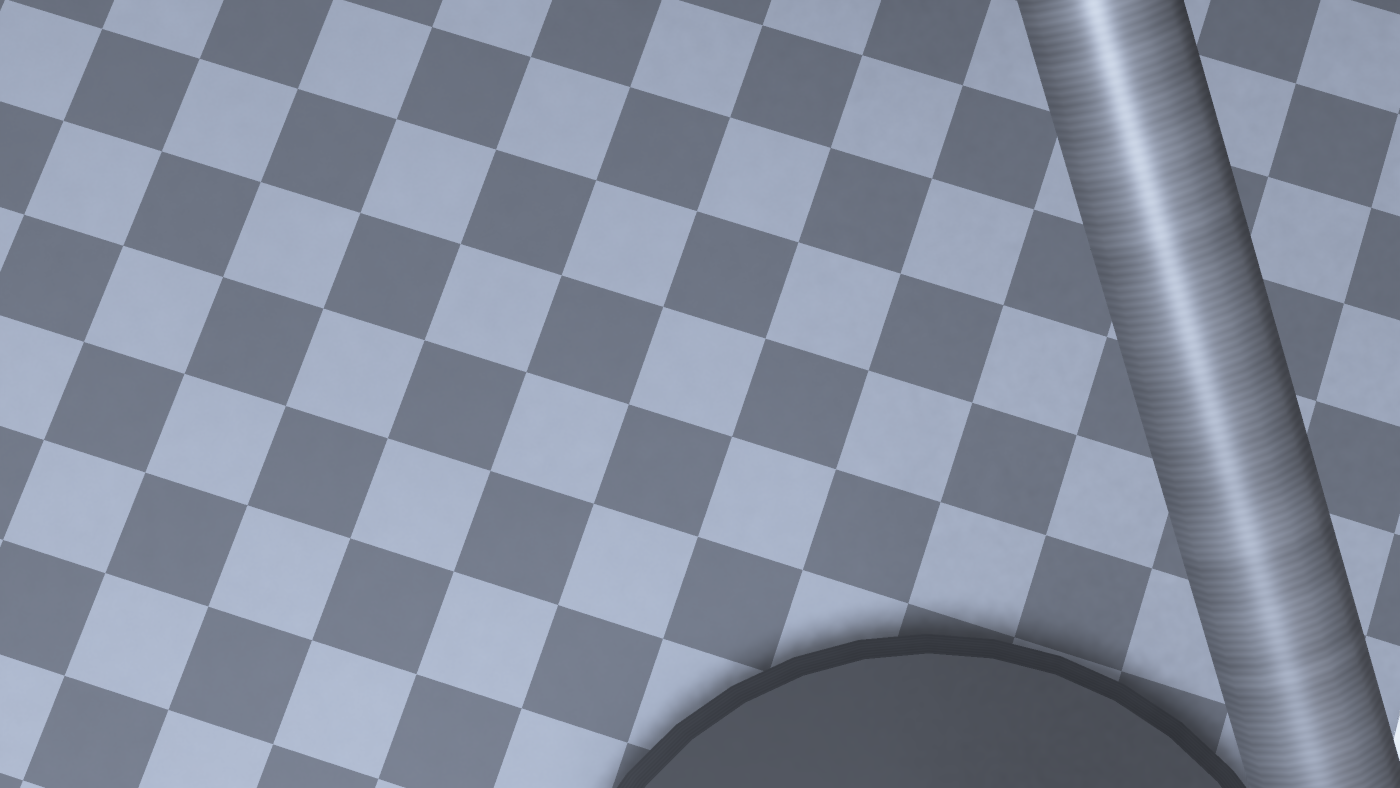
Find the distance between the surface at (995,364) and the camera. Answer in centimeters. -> 65.2
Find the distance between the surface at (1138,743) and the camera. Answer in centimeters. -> 60.8
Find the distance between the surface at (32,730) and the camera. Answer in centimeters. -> 63.0
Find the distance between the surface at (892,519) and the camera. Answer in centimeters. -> 64.2
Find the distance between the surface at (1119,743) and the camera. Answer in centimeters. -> 60.8
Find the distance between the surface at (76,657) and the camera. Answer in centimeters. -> 63.5
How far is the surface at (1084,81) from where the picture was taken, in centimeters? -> 23.5
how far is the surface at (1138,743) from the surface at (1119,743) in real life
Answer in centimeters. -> 0.4
